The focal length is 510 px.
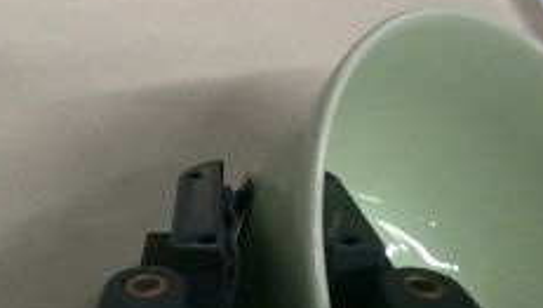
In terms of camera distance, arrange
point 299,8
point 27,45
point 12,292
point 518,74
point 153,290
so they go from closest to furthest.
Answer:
point 153,290
point 12,292
point 27,45
point 518,74
point 299,8

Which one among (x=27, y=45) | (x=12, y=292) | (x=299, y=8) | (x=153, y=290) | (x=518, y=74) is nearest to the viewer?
(x=153, y=290)

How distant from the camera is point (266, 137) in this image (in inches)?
6.26

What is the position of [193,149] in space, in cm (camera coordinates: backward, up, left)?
(-14.2, 0.1, 2.2)

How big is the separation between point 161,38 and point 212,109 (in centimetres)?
2.6

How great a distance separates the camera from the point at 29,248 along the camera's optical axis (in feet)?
0.348

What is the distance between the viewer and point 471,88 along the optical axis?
0.165 meters

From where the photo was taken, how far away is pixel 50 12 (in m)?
0.133

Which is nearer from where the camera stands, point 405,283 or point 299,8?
point 405,283

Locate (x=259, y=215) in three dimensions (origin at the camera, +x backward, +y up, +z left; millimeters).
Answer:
(-92, -11, 2)

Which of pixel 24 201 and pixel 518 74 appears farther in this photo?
pixel 518 74

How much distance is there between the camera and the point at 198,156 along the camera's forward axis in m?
0.142

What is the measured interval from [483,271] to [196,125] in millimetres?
111

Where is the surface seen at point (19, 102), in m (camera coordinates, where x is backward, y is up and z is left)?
(-0.118, 0.013, 0.061)

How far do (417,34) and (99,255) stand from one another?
0.095m

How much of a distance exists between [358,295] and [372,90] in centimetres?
8.6

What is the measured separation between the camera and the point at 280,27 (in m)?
0.184

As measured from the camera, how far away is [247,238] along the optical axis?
0.096m

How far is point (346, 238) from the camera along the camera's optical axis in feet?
0.275

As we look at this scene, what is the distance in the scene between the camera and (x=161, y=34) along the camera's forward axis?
0.152m

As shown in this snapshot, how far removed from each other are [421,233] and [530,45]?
2.64 inches

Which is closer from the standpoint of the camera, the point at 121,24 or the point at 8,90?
the point at 8,90
